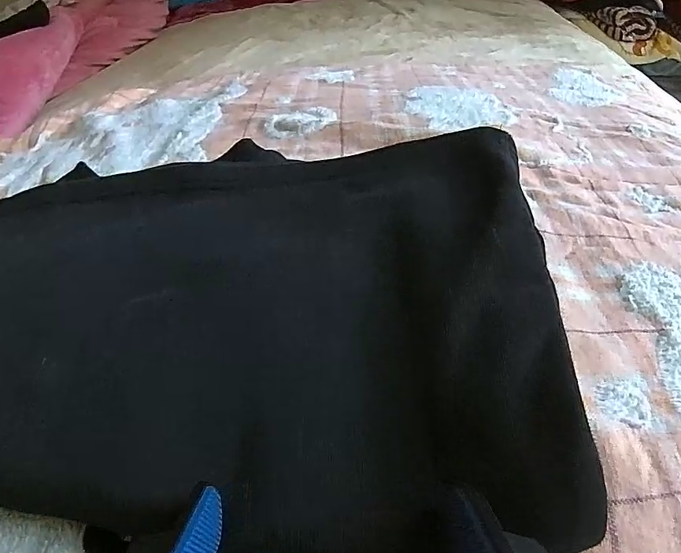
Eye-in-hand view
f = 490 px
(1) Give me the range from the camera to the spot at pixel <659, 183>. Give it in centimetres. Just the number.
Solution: 27.9
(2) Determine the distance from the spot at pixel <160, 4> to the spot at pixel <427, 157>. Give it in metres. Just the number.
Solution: 1.555
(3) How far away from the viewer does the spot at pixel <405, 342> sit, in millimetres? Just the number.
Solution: 153
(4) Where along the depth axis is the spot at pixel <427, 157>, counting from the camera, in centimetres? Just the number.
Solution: 24.3
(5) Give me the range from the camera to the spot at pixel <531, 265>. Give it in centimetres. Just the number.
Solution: 16.3
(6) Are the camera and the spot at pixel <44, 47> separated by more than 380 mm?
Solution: yes
